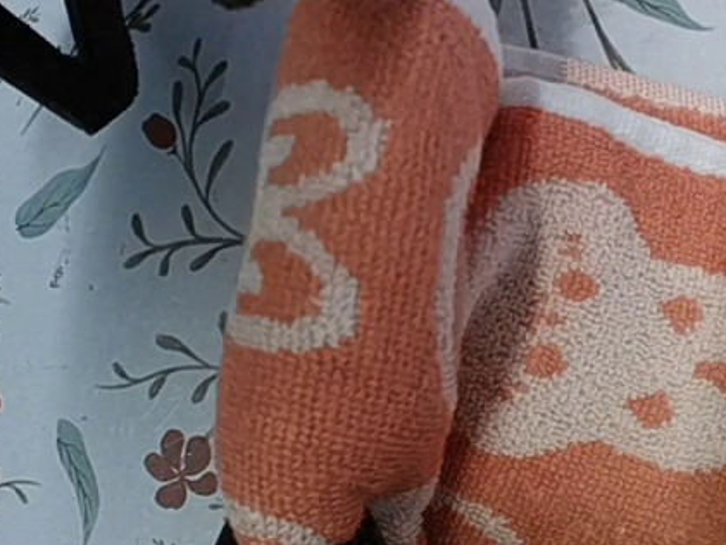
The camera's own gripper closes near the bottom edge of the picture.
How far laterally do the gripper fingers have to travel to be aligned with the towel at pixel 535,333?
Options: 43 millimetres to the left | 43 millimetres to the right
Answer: 43 millimetres to the right
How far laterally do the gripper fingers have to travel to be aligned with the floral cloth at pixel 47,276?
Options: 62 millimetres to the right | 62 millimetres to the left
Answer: 62 millimetres to the left
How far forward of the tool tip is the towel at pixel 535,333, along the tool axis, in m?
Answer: 0.021 metres.
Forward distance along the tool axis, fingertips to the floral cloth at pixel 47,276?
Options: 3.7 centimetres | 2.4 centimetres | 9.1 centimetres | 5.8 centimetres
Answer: 5.8 centimetres
